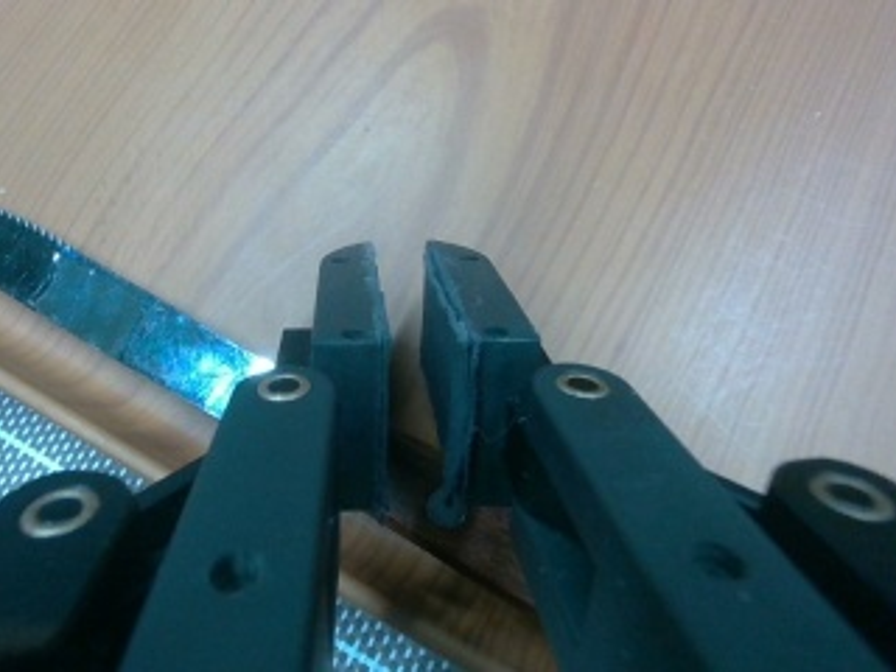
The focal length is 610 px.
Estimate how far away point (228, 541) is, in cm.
5.4
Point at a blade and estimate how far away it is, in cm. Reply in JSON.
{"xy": [147, 334], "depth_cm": 11.7}
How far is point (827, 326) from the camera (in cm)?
10.3
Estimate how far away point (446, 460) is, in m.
0.086
